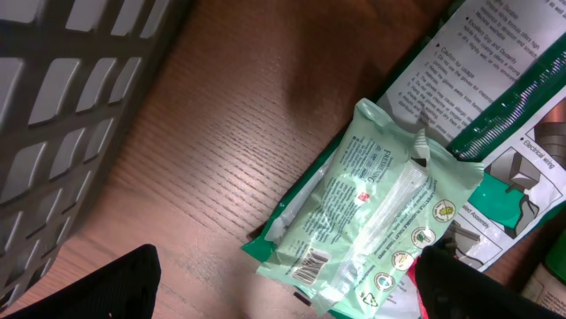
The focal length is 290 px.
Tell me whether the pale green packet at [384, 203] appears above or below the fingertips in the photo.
Above.
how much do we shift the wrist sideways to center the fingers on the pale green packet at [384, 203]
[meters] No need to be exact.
Right by 0.06m.
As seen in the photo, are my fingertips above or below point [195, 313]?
Above.
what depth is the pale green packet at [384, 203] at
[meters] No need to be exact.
0.16m.
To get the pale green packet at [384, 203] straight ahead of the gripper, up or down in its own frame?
Down.
